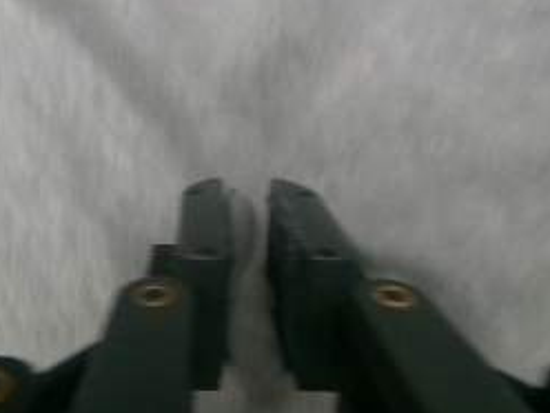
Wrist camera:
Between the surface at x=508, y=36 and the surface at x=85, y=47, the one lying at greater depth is the surface at x=508, y=36.
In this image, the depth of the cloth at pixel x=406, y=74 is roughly 121 millimetres.
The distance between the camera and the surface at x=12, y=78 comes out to 118 millimetres.
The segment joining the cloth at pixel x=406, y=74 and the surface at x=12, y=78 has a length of 100 millimetres.
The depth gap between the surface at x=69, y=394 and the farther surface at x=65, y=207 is 37 millimetres.
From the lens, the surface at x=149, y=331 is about 62 millimetres away.
